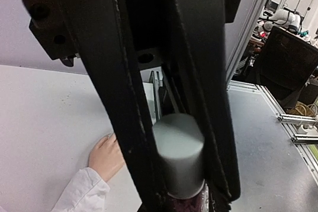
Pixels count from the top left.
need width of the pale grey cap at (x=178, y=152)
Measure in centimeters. About 1.2 centimeters
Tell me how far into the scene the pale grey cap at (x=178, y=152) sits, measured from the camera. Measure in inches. About 2.2 inches
